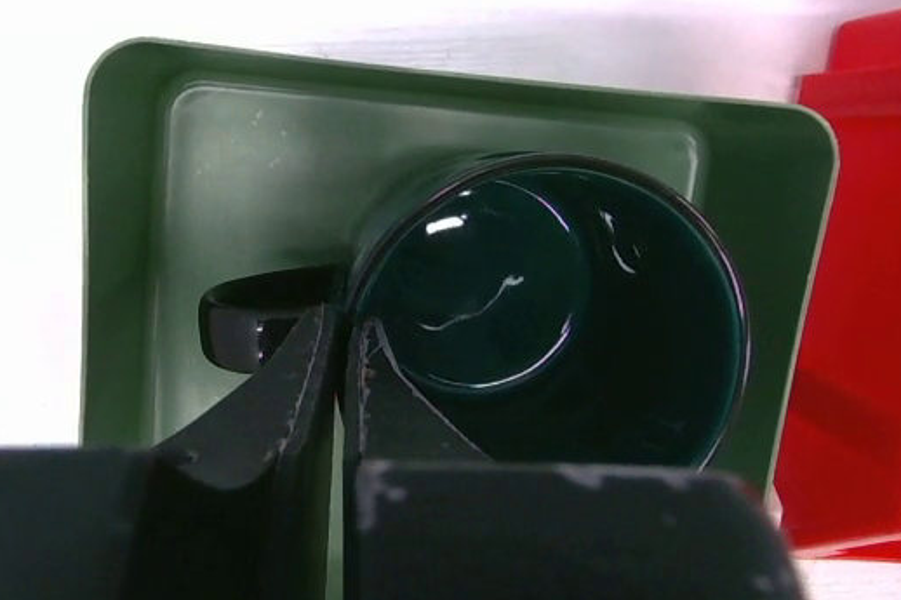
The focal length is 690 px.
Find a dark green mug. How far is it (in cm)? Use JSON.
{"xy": [553, 296], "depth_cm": 18.8}
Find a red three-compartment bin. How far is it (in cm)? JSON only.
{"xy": [851, 468], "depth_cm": 18.0}
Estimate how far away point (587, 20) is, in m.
0.21
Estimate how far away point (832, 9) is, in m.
0.22
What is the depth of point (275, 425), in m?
0.09
